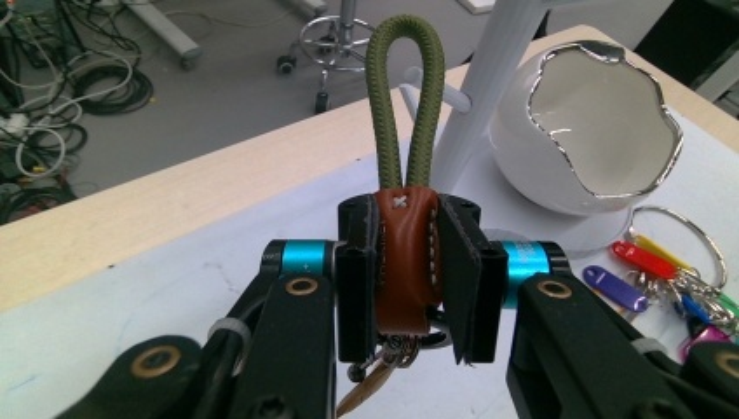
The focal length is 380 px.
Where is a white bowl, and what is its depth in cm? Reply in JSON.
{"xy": [586, 135], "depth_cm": 33.0}
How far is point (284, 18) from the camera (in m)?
1.579
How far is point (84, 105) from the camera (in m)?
1.155
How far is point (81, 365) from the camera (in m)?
0.215
